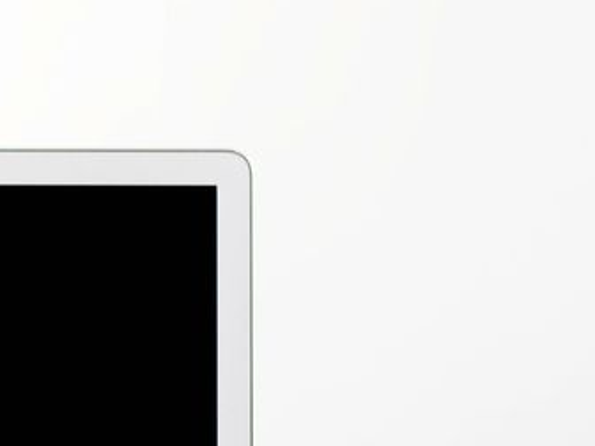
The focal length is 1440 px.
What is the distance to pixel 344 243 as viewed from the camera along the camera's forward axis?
179cm

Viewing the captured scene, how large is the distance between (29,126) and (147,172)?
0.78 meters

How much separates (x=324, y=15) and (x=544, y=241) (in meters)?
0.39

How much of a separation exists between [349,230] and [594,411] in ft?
1.25

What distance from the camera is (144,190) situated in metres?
1.00

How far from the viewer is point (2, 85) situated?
175 centimetres

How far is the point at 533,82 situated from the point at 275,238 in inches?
14.7

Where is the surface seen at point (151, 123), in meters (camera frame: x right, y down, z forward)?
(-0.18, -0.12, 1.76)

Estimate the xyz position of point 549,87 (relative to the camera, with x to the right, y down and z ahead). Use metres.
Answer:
(0.31, -0.17, 1.82)

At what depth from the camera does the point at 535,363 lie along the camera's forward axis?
182 cm

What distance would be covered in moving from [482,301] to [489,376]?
94 millimetres

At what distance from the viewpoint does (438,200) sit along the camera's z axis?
1798 millimetres

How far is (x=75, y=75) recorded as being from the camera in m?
1.76

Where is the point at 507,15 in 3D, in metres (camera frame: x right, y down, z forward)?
(0.26, -0.26, 1.82)

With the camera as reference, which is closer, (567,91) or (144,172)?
(144,172)

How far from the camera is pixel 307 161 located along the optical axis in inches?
70.4

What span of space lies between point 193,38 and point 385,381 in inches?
19.0

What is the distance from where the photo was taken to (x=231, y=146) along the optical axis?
5.82 feet

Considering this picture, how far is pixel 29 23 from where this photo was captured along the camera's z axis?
5.75 feet

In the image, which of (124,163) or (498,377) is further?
(498,377)

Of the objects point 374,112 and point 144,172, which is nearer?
point 144,172
